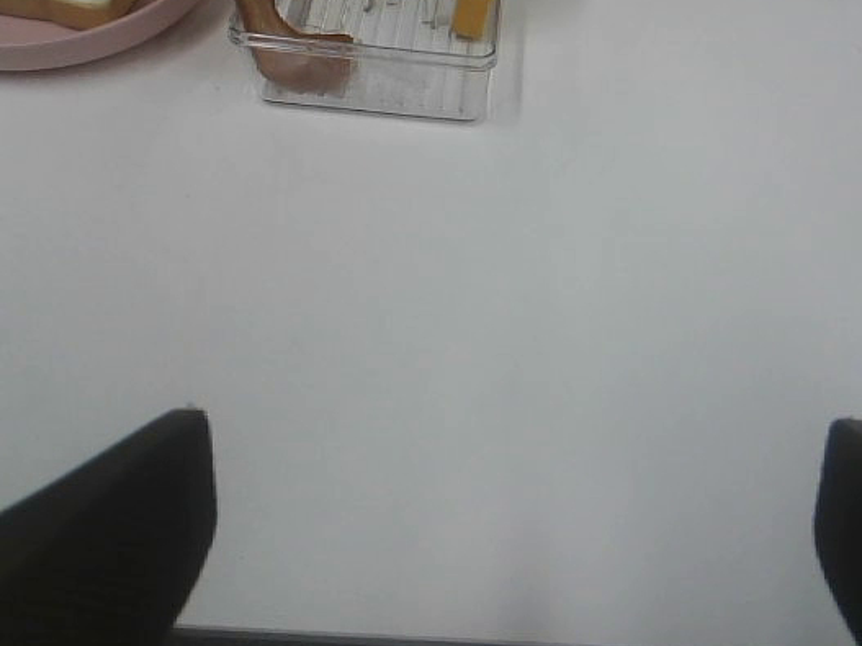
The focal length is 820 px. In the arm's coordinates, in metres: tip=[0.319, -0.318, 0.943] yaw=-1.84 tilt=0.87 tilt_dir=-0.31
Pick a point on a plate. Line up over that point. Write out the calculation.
Plate: at (35, 44)
Spot straight below the gripper: (480, 619)
Gap right in the picture ≈ -0.226 m
Gap up in the picture ≈ 0.262 m
Picture right, in the arm's axes = (cos(yaw), sin(yaw)) = (cos(-1.84), sin(-1.84)) = (-0.266, -0.964)
Picture up, in the arm's axes = (-sin(yaw), cos(yaw)) = (0.964, -0.266)
Move = gap right × picture right + gap up × picture up = -0.226 × (-0.266, -0.964) + 0.262 × (0.964, -0.266) = (0.313, 0.148) m
New position = tip + move = (0.319, -0.318) + (0.313, 0.148) = (0.632, -0.170) m
Length of the move = √(0.313² + 0.148²) = 0.346 m
Lined up to begin with (within 0.02 m)? 0.346 ≥ 0.02, so no
